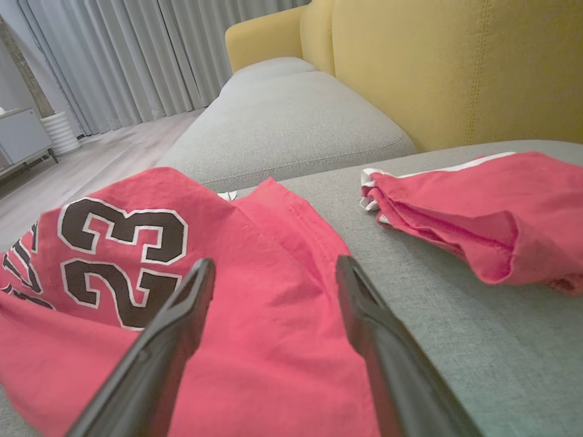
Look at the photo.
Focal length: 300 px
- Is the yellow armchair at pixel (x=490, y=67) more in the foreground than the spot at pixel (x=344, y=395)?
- nope
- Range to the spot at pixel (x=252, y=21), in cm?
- about 247.6 cm
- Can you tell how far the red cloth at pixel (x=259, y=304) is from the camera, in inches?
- about 6.9 in
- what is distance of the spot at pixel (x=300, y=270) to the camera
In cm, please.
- about 19.3 cm
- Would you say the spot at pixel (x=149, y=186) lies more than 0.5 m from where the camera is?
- nope
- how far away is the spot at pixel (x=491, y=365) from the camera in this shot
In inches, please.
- about 5.5 in
